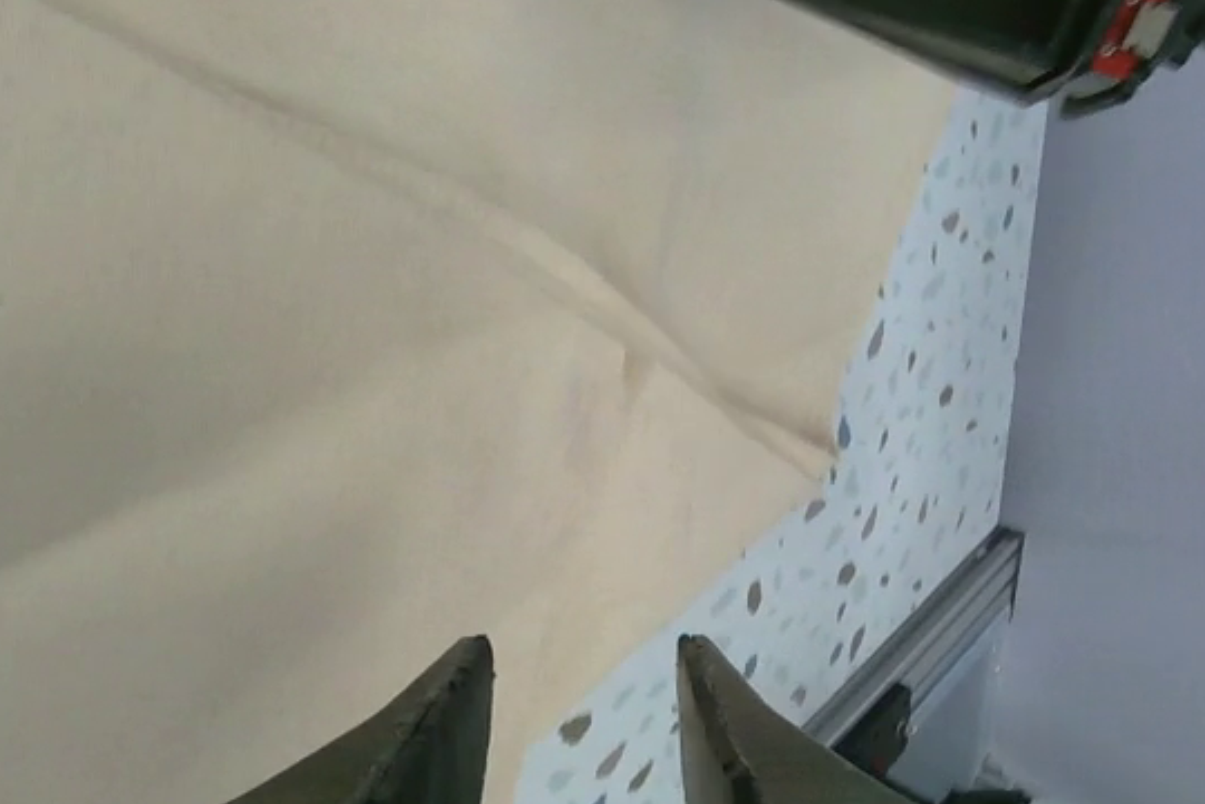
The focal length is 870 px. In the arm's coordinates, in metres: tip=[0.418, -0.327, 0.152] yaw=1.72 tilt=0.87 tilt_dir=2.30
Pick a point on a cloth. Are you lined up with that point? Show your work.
Cloth: pixel (389, 309)
Where the gripper would land if lowered straight down: (246, 445)
Error right in the image ≈ 0.048 m
Error up in the image ≈ 0.030 m
Image right, in the arm's axes = (cos(yaw), sin(yaw)) = (cos(1.72), sin(1.72)) = (-0.149, 0.989)
Image up, in the arm's axes = (-sin(yaw), cos(yaw)) = (-0.989, -0.149)
Move = error right × image right + error up × image up = 0.048 × (-0.149, 0.989) + 0.030 × (-0.989, -0.149) = (-0.037, 0.043) m
Goal = tip + move = (0.418, -0.327) + (-0.037, 0.043) = (0.381, -0.284) m
Distance to move = √((-0.037)² + 0.043²) = 0.057 m
Lined up (within 0.02 m)? 0.057 ≥ 0.02, so no
